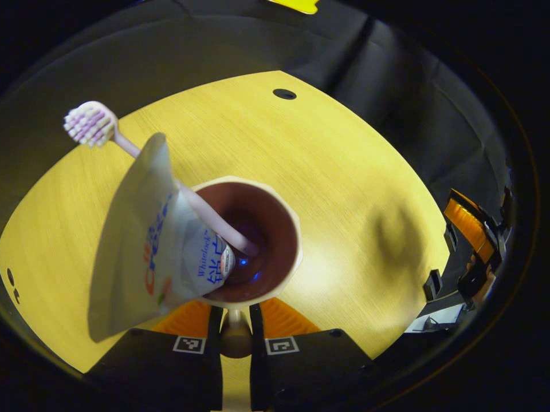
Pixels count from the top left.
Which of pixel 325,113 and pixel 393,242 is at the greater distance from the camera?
pixel 325,113

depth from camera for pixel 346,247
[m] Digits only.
0.238

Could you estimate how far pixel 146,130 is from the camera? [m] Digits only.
0.229

